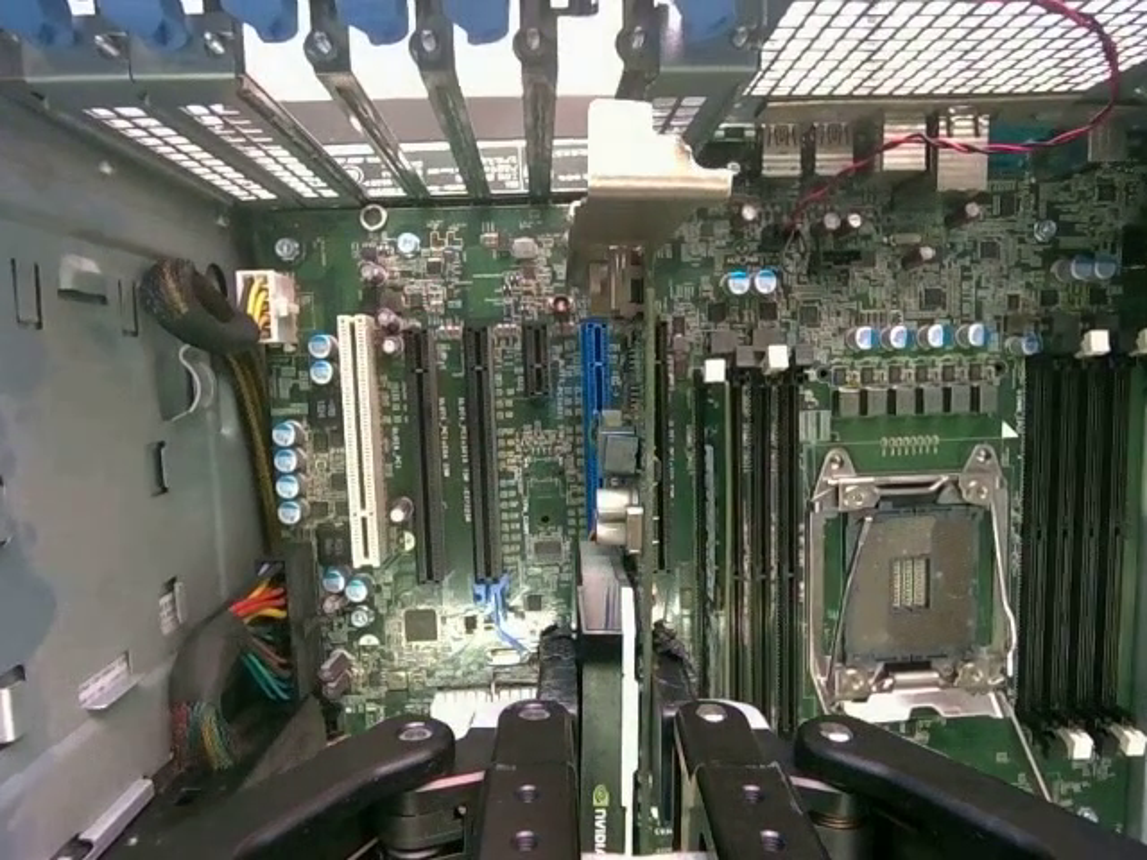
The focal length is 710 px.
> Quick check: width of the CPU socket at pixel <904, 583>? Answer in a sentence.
To grasp the CPU socket at pixel <904, 583>, the gripper must open about 7.4 cm.
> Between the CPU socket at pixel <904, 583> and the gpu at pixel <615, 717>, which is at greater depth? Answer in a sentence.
In this photo, of the CPU socket at pixel <904, 583> and the gpu at pixel <615, 717>, the more distant one is the CPU socket.
